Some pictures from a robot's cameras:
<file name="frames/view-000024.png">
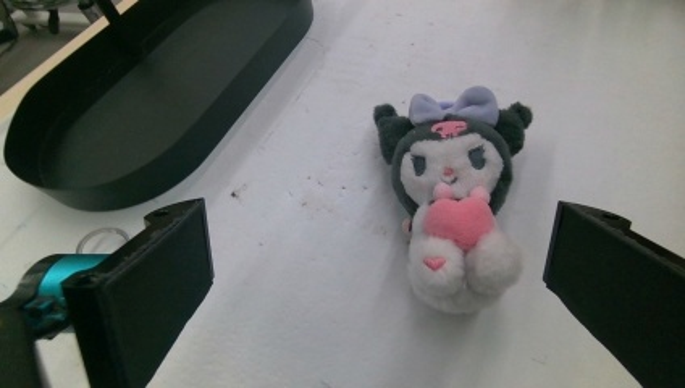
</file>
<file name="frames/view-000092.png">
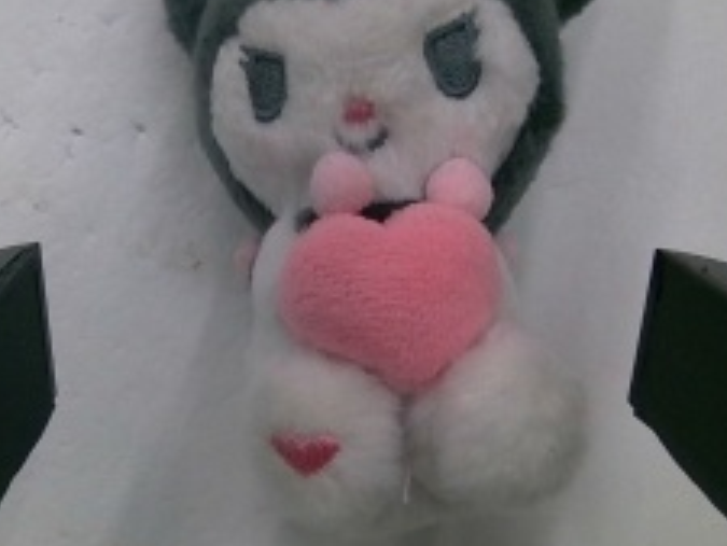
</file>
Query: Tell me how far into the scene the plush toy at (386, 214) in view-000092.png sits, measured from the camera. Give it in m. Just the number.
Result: 0.10
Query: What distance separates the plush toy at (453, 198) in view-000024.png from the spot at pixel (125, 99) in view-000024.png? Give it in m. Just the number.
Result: 0.29
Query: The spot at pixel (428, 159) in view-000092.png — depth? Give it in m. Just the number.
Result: 0.10
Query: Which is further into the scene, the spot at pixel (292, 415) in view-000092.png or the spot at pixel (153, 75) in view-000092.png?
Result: spot at pixel (153, 75) in view-000092.png
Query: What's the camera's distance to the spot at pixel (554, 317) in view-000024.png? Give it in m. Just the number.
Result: 0.18
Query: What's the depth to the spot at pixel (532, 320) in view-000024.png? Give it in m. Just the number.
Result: 0.18
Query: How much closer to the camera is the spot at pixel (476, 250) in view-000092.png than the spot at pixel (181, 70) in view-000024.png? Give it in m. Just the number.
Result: 0.22
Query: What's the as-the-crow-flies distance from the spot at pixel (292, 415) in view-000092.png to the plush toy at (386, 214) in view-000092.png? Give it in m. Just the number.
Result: 0.03
